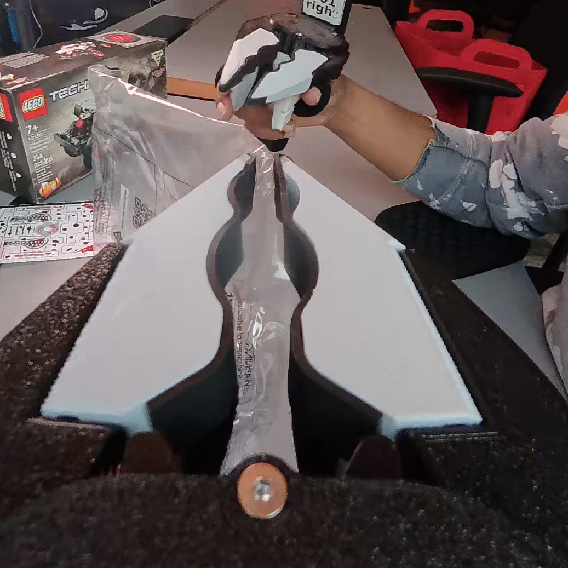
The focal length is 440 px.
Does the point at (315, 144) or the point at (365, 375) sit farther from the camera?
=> The point at (315, 144), I'd say.
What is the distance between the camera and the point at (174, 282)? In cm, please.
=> 8.7 cm or so.
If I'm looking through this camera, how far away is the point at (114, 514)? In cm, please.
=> That's 5.4 cm.
